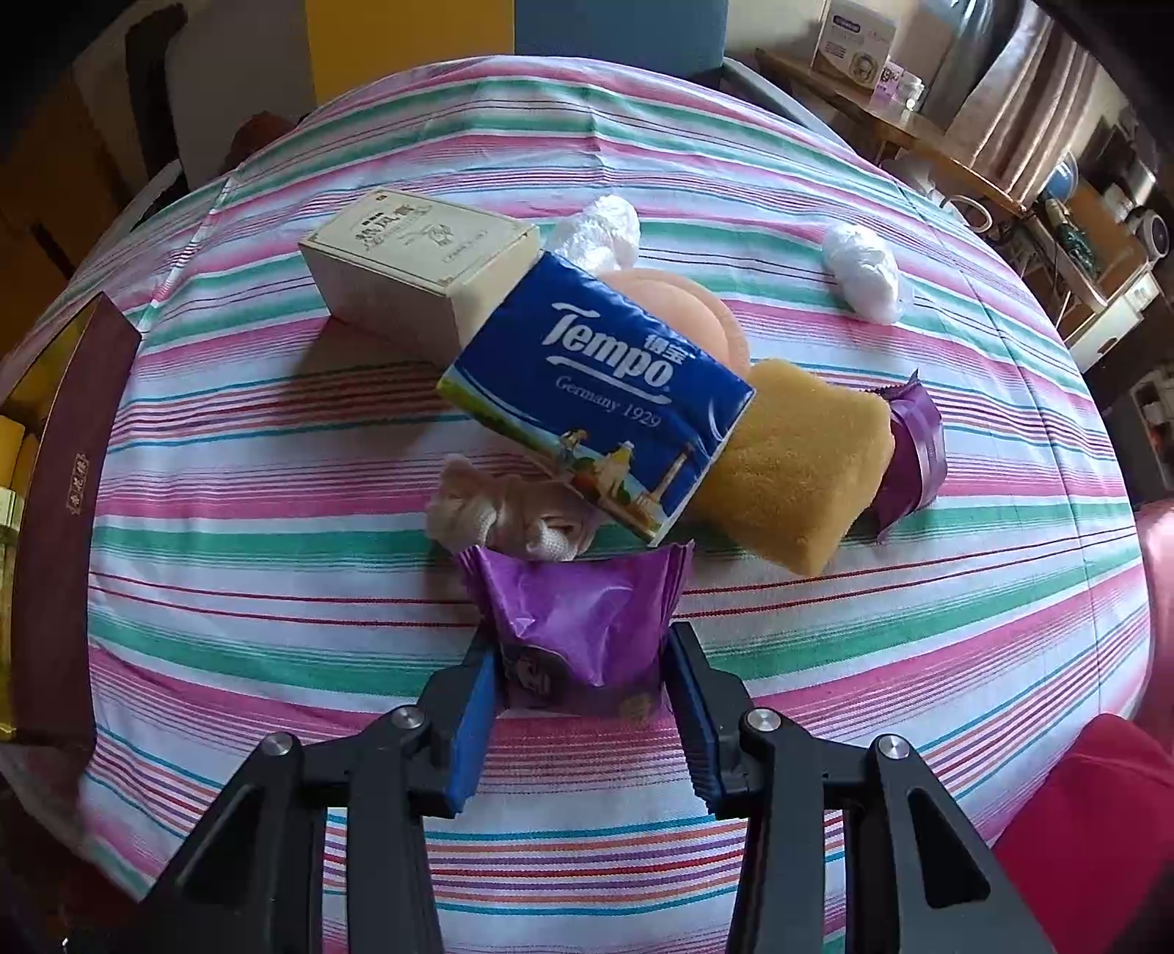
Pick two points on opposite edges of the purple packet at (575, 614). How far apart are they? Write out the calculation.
Physical span ≈ 3.8 cm
Edges: (574, 561), (577, 713)
Span in the image = √((577 - 574)² + (713 - 561)²) = 152 px
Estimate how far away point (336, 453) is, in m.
0.161
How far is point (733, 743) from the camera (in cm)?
7.2
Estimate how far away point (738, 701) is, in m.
0.082
